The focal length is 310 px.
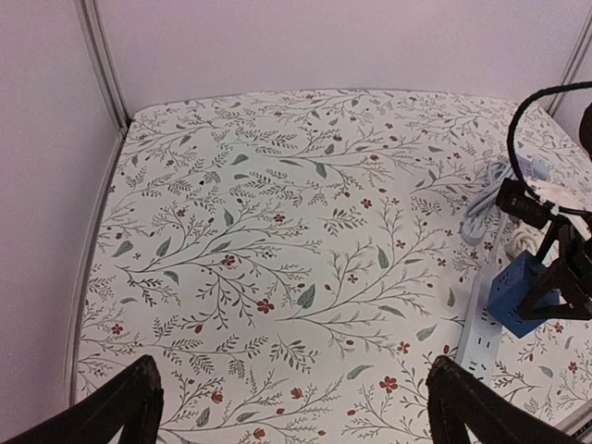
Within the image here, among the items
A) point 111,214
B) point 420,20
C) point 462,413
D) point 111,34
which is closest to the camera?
point 462,413

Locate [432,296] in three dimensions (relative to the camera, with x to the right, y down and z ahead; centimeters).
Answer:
(17.2, 9.9, 35.7)

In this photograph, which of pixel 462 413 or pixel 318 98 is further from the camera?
pixel 318 98

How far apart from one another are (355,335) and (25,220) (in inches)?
16.42

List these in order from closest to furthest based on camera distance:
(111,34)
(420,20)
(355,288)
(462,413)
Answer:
1. (462,413)
2. (355,288)
3. (111,34)
4. (420,20)

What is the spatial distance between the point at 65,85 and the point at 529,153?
35.59 inches

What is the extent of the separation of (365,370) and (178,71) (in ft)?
1.965

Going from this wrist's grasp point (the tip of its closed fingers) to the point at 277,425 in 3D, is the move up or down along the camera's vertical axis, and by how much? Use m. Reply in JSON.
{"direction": "down", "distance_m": 0.154}

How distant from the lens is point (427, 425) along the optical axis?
262 mm

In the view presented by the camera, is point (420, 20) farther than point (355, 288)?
Yes

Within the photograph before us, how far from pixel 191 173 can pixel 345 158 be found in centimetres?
24.8

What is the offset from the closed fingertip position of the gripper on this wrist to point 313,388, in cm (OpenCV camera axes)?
(2.0, 12.3, 19.9)

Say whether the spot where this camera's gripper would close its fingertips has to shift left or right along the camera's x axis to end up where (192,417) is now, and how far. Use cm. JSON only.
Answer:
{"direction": "left", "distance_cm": 10.2}

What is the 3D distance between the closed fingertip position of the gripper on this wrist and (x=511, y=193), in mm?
247

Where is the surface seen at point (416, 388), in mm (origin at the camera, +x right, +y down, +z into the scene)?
(133, 185, 288)

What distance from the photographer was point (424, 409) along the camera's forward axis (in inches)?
10.78

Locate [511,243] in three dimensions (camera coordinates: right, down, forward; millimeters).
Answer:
(335, 41, 405)

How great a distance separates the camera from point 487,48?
0.582m

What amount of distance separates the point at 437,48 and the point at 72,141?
738mm

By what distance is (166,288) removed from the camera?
35.3cm

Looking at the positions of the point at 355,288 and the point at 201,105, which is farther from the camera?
the point at 201,105

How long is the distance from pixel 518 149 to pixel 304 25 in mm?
521

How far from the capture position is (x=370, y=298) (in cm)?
35.6

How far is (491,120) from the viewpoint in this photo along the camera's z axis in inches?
24.42

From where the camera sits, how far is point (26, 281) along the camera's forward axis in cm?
27.7

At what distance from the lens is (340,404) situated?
0.280 metres

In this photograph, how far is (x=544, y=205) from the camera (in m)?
0.210
